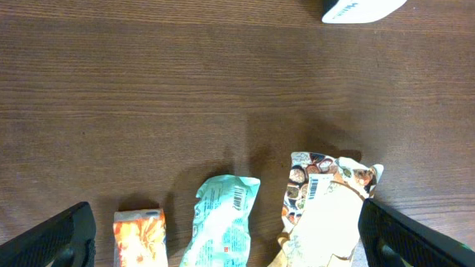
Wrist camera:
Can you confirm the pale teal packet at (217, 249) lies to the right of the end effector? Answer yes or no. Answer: No
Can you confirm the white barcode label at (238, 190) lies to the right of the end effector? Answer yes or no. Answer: Yes
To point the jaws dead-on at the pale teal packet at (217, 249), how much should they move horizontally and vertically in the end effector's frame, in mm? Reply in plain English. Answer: The in-plane displacement from the gripper axis to the pale teal packet at (217, 249) amounts to 12 mm to the left and 178 mm down.
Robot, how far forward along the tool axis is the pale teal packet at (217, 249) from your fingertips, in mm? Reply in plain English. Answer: Depth-wise, along the approach, the pale teal packet at (217, 249) lies in front of the fingers by 126 mm.
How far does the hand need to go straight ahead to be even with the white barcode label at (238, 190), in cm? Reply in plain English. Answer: The forward distance from the fingertips along the approach axis to the white barcode label at (238, 190) is 15.6 cm.
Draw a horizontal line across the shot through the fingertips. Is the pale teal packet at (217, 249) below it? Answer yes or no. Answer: Yes.
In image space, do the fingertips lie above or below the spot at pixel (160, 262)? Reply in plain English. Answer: In the image, the fingertips are above the spot at pixel (160, 262).
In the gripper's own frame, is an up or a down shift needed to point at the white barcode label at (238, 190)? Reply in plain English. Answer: In the gripper frame, the vertical direction toward the white barcode label at (238, 190) is down.
